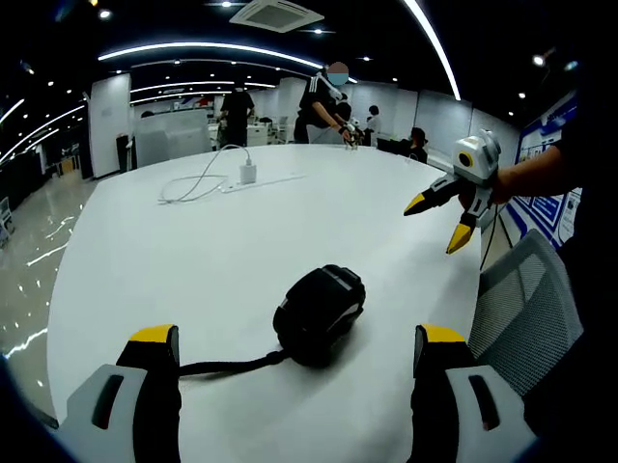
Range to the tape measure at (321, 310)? 140 mm.
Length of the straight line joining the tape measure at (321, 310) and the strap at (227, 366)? 102 mm.
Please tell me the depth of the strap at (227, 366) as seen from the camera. 145 mm.
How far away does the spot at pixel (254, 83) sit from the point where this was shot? 5093 mm.
